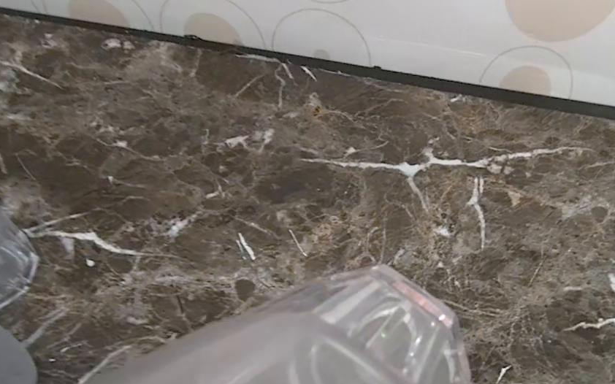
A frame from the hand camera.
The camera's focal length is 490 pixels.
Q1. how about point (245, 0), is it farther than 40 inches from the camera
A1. nope

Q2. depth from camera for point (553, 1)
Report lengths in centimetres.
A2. about 43.7 centimetres

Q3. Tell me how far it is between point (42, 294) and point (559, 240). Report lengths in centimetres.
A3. about 43.0 centimetres

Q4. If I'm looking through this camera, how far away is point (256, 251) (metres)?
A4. about 0.436 metres

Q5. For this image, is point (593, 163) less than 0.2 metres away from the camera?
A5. nope

